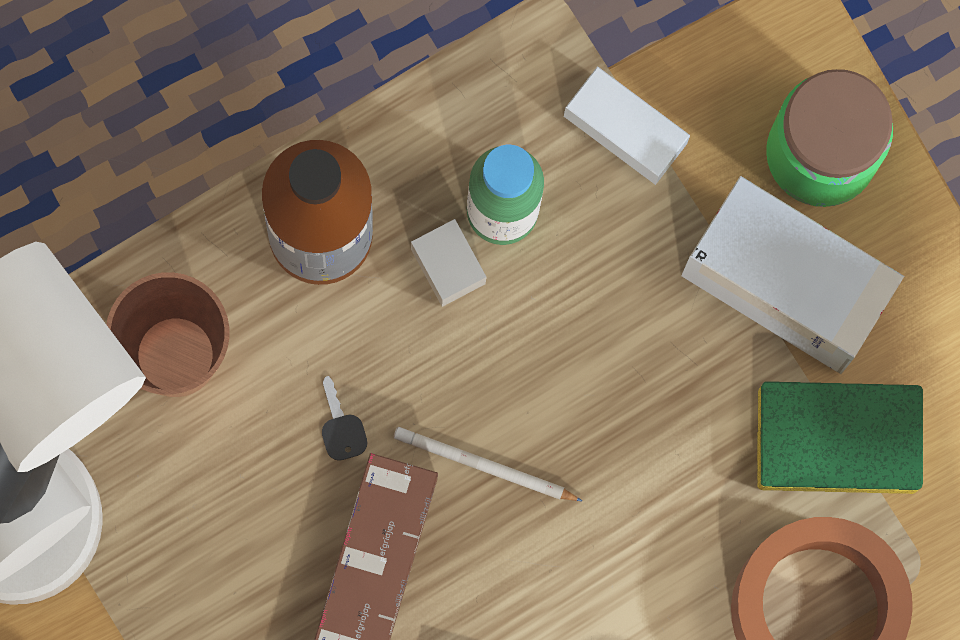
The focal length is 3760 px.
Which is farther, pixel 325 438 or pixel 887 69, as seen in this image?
pixel 887 69

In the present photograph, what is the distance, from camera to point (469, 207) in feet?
7.589

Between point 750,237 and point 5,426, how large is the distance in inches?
22.96

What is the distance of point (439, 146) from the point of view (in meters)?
2.360

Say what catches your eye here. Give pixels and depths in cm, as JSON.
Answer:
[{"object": "pen", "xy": [483, 464], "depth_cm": 232.0}, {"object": "box", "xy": [791, 275], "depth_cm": 228.1}]

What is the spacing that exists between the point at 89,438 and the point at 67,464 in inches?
1.65

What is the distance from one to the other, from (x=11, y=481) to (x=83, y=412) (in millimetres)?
63

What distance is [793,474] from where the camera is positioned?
230.6 centimetres

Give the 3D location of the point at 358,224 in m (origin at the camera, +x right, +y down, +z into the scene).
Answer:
(-0.072, -0.056, 2.219)

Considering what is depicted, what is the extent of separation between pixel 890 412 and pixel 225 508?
0.414 metres

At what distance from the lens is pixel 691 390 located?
2339 millimetres

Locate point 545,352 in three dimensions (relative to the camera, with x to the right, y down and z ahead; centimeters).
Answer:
(4.1, 2.0, 234.1)

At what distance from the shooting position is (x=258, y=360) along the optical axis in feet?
7.663

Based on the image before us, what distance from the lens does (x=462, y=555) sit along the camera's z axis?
7.608 ft

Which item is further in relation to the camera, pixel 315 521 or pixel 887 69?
pixel 887 69

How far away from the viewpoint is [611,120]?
2.337 metres

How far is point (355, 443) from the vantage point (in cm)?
232.5

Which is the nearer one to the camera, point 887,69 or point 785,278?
point 785,278
